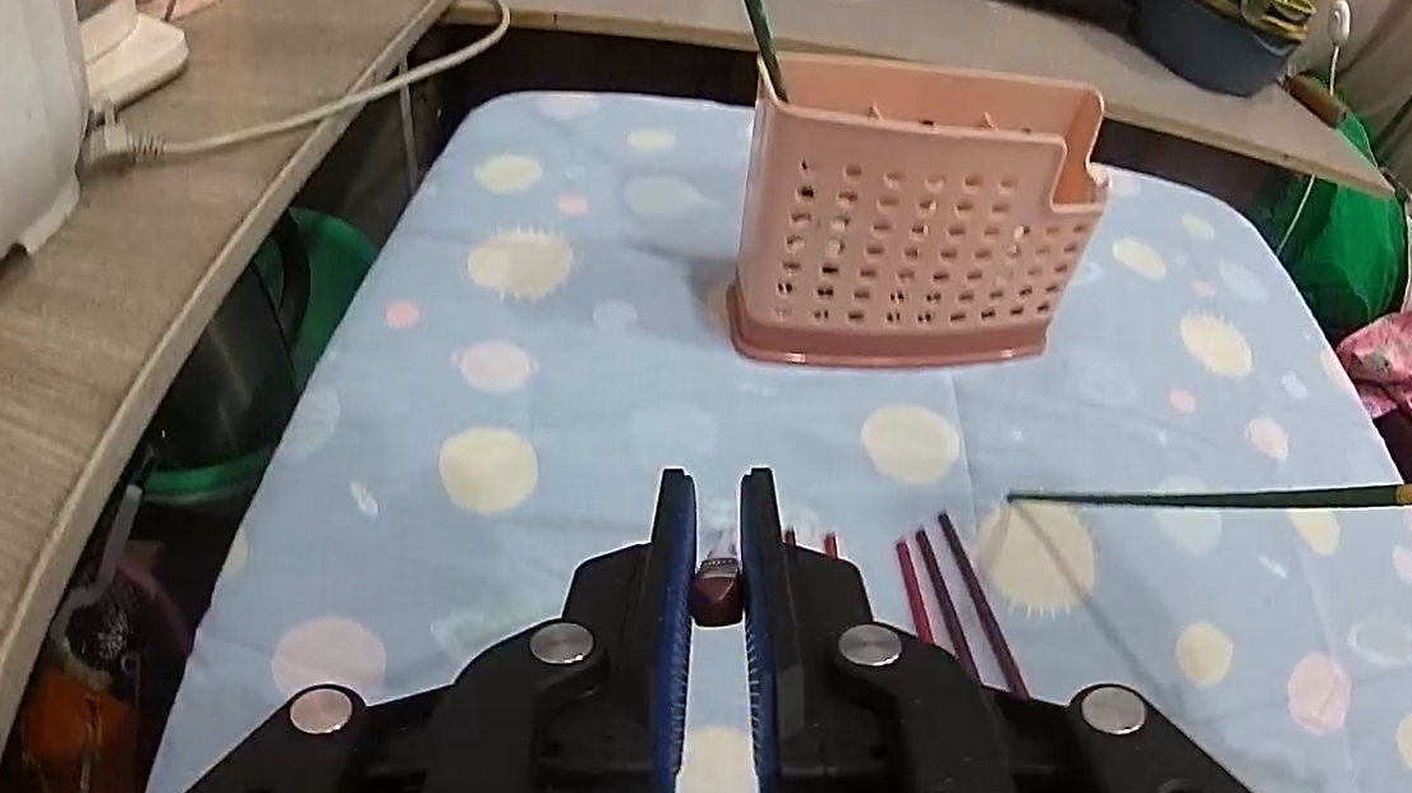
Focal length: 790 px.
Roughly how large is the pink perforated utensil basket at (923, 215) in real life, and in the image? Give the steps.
True span ≈ 15.8 cm
Edge pixels: (905, 365), (936, 68)
Span in pixels = √((936 - 905)² + (365 - 68)²) = 299 px
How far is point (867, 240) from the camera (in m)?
0.36
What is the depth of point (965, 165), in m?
0.34
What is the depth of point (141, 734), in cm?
34.9
